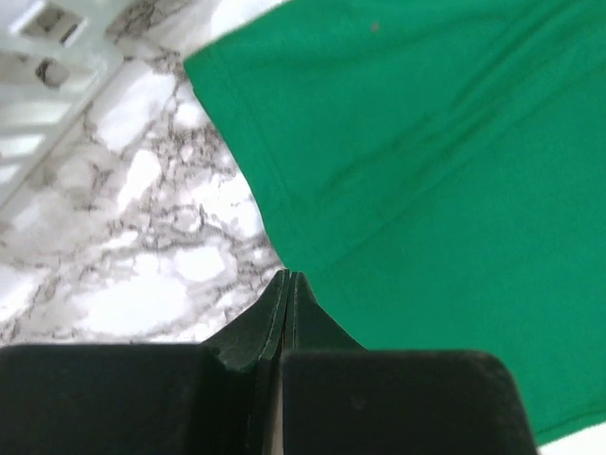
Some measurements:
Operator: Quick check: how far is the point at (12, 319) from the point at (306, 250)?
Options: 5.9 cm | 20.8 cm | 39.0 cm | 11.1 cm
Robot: 20.8 cm
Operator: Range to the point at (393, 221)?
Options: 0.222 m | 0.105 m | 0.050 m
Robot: 0.222 m
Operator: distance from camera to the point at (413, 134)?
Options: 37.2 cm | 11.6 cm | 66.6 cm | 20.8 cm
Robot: 20.8 cm
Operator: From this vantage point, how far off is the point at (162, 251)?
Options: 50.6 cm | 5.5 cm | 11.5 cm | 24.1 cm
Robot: 24.1 cm
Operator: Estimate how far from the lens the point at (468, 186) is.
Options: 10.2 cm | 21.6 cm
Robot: 21.6 cm
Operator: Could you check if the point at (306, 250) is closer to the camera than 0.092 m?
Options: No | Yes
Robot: No
